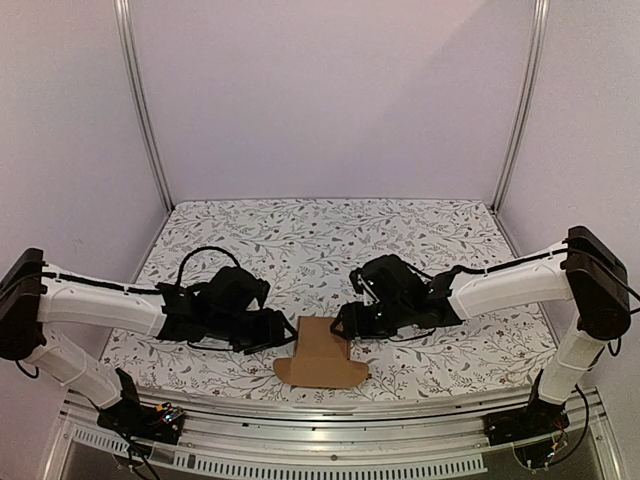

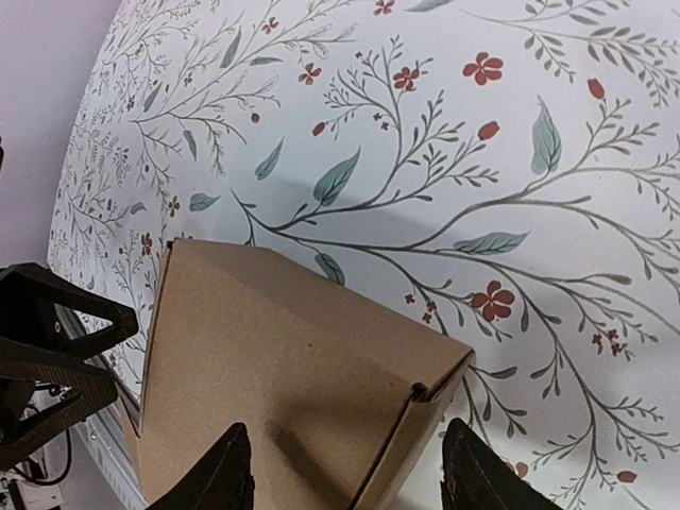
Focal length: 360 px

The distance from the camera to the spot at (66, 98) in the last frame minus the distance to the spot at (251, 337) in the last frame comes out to 321 mm.
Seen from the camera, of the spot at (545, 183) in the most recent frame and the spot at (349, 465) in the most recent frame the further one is the spot at (545, 183) in the most recent frame.
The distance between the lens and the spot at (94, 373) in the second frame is 115 mm.
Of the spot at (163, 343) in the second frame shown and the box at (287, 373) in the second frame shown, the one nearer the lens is the box at (287, 373) in the second frame shown.
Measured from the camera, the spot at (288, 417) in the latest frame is 97 mm away.
